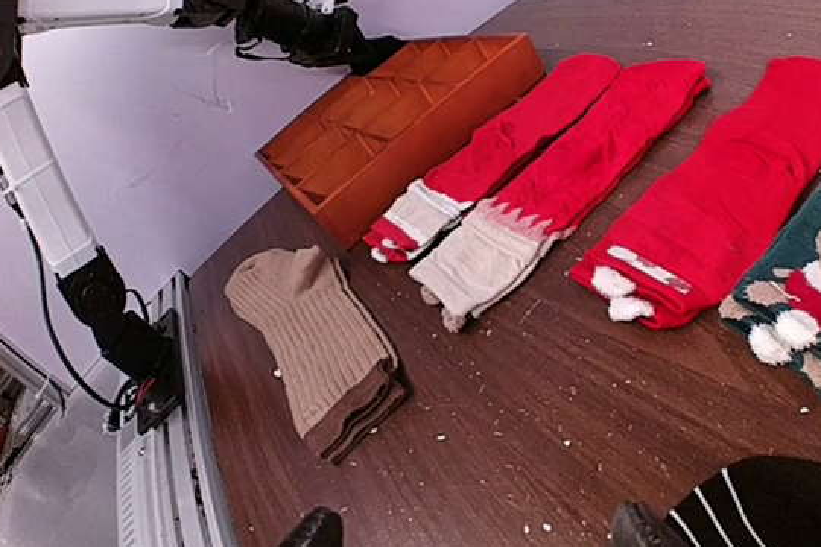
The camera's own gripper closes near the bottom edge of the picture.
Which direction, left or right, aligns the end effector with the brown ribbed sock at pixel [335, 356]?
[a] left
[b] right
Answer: [a]
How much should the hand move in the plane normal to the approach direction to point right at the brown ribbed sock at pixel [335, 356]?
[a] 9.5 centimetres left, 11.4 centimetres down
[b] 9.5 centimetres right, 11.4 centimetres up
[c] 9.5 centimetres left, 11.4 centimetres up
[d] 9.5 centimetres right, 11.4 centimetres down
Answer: [a]
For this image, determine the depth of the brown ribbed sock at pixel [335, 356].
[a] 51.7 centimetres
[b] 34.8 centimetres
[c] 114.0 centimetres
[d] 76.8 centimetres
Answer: [b]
